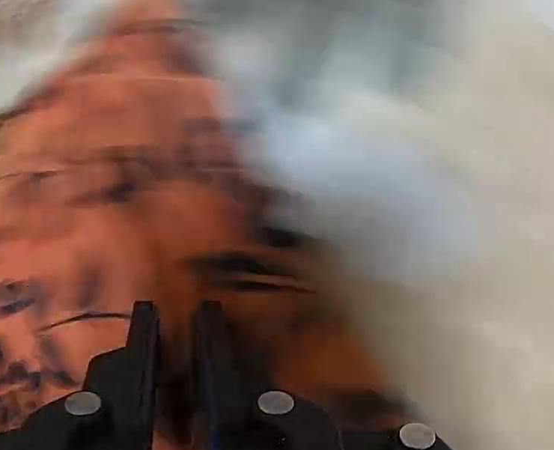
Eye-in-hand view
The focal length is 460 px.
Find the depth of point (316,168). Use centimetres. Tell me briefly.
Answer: Point (316,168) lies at roughly 14.1 centimetres from the camera.
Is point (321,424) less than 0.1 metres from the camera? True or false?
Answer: True.
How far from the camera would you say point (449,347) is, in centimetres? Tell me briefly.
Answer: From the lens, point (449,347) is about 11.4 centimetres away.
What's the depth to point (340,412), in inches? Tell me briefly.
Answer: Point (340,412) lies at roughly 4.4 inches from the camera.
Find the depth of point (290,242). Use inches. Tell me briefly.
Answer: The z-distance from the camera to point (290,242) is 5.2 inches.
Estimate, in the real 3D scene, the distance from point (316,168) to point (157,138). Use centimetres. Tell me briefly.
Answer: The real-world distance between point (316,168) and point (157,138) is approximately 5.5 centimetres.
